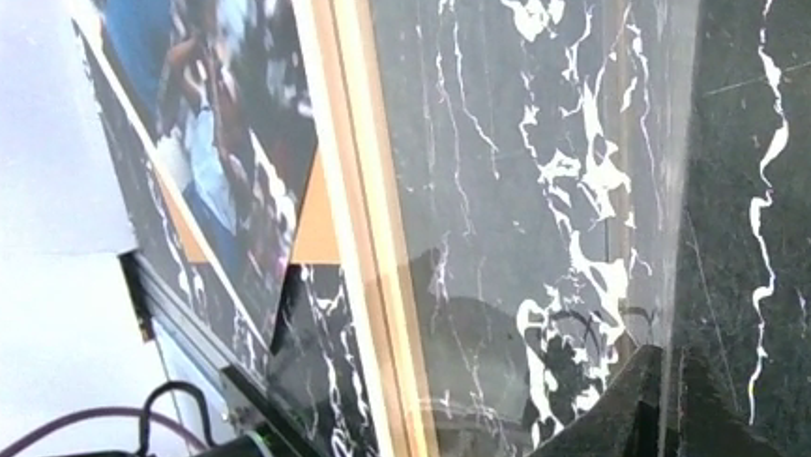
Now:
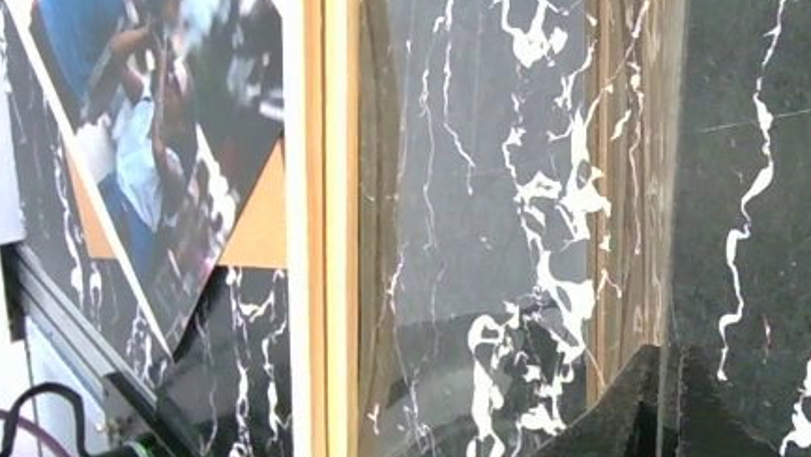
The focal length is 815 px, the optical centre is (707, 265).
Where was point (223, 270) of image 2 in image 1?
[297, 268]
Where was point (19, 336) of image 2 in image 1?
[150, 336]
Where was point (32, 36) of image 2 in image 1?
[106, 57]
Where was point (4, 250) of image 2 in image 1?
[124, 258]
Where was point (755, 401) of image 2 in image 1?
[799, 377]
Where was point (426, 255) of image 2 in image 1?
[466, 242]
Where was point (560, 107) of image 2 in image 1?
[568, 81]
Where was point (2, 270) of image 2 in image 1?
[125, 277]
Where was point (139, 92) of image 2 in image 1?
[198, 102]
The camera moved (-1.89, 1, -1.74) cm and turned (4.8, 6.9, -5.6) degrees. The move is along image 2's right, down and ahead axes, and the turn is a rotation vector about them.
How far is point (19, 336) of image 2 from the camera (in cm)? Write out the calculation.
In image 1: (150, 336)
Lens distortion: too large to triangulate
Estimated depth ≈ 72.4 cm
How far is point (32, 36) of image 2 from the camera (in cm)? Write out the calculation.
In image 1: (106, 57)
Lens distortion: too large to triangulate
Estimated depth ≈ 53.0 cm
